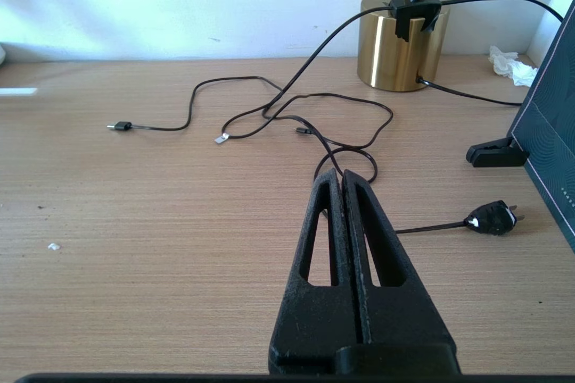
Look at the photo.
Query: I'm curious, is the black plug narrower than 2cm? Reply YES or NO.
Result: NO.
Query: right or left: to end up in the horizontal centre of the frame, which way does the black plug move?
Result: left
